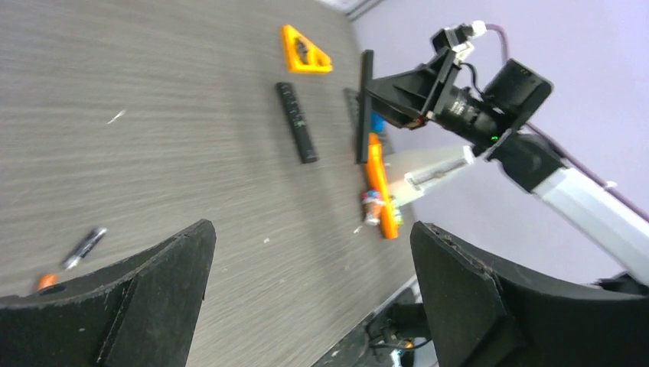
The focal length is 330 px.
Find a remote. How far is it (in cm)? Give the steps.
Location: (296, 120)
Opposite edges: (282, 82), (310, 162)
Span in the image = √((310 − 282)² + (162 − 82)²) = 85 px
True span ≈ 15.2 cm
Depth = focal length × true span / span in the image = 330 × 15.2 / 85 = 59.0 cm
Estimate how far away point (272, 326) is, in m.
0.440
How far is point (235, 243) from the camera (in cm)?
43.3
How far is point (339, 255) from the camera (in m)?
0.588
